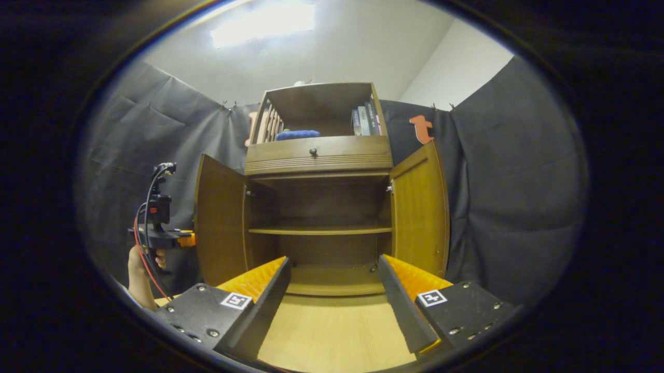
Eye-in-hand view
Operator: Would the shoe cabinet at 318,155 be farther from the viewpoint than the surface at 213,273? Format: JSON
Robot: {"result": true}
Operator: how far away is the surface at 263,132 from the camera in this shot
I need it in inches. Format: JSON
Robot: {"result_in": 30.0}
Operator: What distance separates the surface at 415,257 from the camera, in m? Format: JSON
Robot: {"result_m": 0.364}
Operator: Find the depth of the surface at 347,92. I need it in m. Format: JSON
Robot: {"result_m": 0.788}
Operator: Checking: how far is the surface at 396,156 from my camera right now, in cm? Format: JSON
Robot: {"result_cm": 99.8}
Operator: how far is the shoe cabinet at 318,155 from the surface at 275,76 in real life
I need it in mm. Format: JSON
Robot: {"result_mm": 2090}
